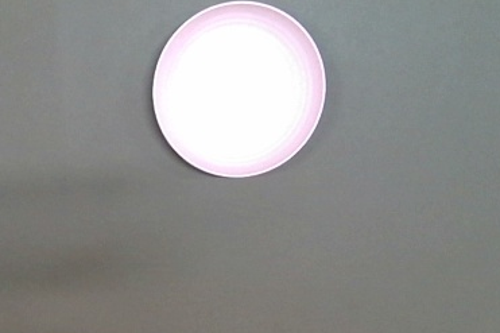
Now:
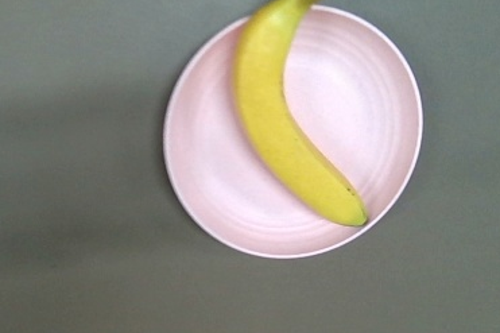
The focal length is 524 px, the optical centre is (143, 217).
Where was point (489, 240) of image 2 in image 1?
[372, 186]
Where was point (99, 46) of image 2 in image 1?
[116, 23]
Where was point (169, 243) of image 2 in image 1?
[150, 168]
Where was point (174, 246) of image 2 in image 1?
[153, 170]
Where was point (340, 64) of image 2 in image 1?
[275, 50]
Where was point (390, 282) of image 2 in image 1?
[303, 211]
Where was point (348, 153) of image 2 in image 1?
[278, 112]
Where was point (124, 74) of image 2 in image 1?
[131, 44]
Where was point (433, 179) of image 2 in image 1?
[335, 138]
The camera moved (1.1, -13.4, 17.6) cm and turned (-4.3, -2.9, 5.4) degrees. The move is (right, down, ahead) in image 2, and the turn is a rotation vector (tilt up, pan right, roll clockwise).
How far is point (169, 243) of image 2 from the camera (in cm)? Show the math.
Match in image 1: (150, 168)
Lens distortion: small
Without the rotation = (150, 168) rotated by (4.3, 2.9, -5.4) degrees = (170, 126)
Shift in y = 126 − 243 = -117 px
Pixels from centre = 126 − 217 = -91 px
Depth = (focal length × move down − pixels from centre × move ahead) ÷ shift = (524 × (-13.4) − (-91) × 17.6) ÷ (-117) = (-7021.6 − (-1601.6)) ÷ (-117) = -5420 ÷ (-117) = 46.3 cm
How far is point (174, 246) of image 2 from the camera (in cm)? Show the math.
Match in image 1: (153, 170)
Lens distortion: small
Without the rotation = (153, 170) rotated by (4.3, 2.9, -5.4) degrees = (173, 128)
Shift in y = 128 − 246 = -118 px
Pixels from centre = 128 − 217 = -89 px
Depth = (focal length × move down − pixels from centre × move ahead) ÷ shift = (524 × (-13.4) − (-89) × 17.6) ÷ (-118) = (-7021.6 − (-1566.4)) ÷ (-118) = -5455.2 ÷ (-118) = 46.2 cm
